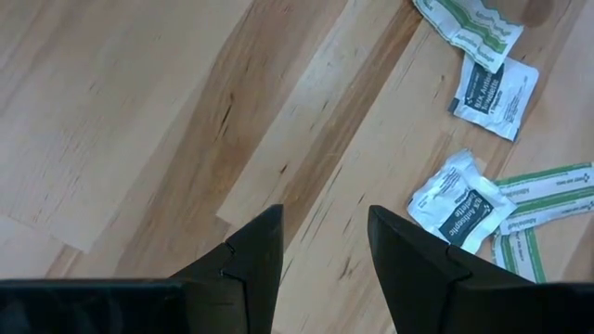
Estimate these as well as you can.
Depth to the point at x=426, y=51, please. 7.2 in.
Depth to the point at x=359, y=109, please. 6.9 in.
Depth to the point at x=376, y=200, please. 7.1 in.
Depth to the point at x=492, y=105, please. 7.6 in.
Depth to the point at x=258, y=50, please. 6.4 in.
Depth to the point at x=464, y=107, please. 7.4 in.
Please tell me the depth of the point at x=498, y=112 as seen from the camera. The depth is 7.6 in.
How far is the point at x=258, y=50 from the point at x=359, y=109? My estimate is 2.6 in.
